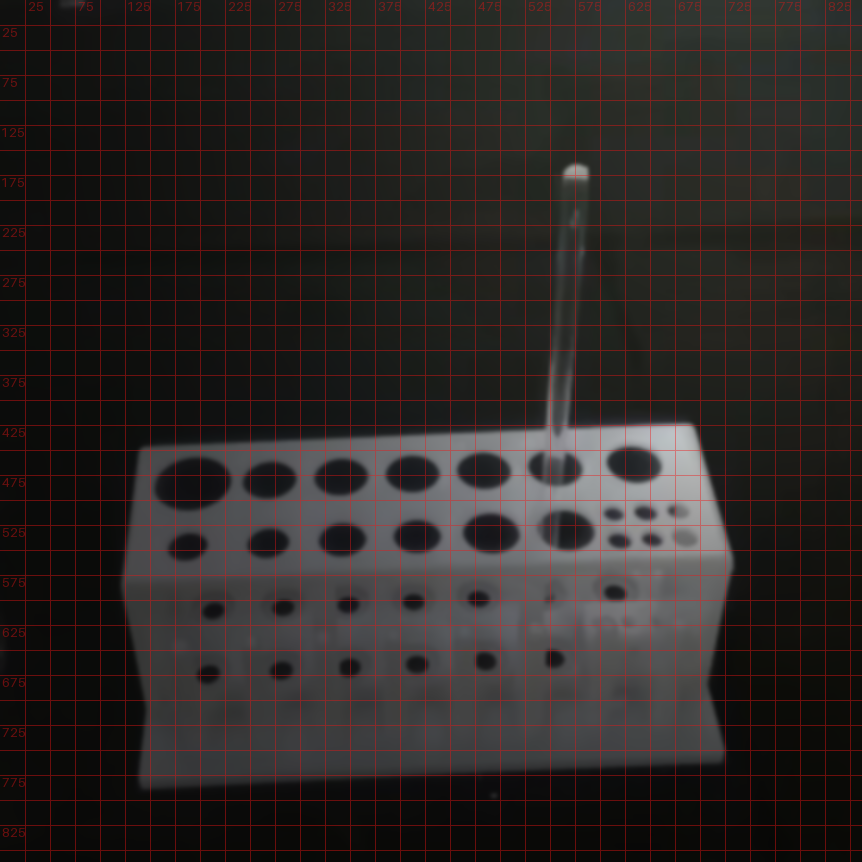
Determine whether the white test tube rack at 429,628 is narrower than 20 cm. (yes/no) yes
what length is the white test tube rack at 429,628 around 22.7 cm
